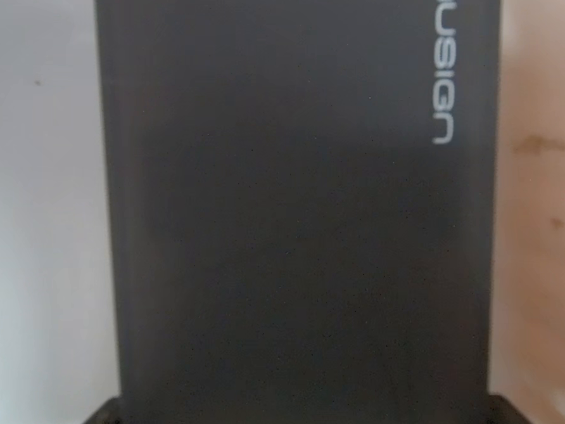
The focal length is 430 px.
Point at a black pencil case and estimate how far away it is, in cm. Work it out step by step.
Position in the image: (295, 198)
Opposite edges: (111, 238), (492, 238)
Span in the image = 492 - 111 = 381 px
Actual span ≈ 6.7 cm
Distance = focal length * actual span / span in the image = 430 * 6.7 / 381 = 7.6 cm
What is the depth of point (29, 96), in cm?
9.1
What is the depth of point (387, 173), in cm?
7.4
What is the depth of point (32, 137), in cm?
9.3
